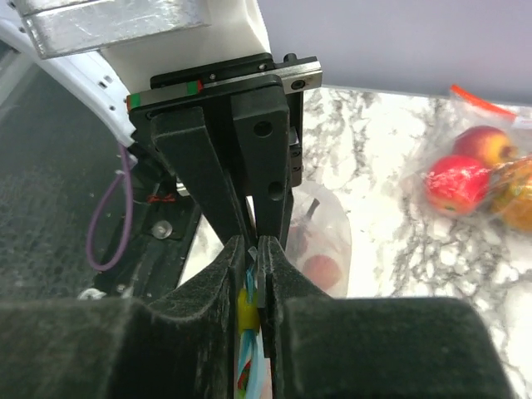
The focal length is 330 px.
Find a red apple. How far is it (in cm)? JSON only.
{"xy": [457, 180], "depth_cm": 41.6}
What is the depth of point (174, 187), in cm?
50.9
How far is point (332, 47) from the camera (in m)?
0.576
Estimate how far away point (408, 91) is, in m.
0.613
